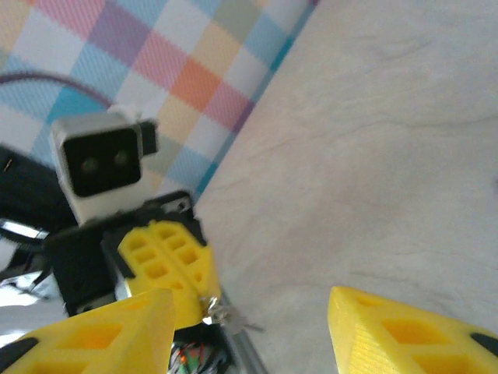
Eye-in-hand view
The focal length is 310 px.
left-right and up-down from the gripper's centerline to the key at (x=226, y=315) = 12 mm to the left and 54 mm down
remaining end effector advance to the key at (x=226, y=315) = 42 mm
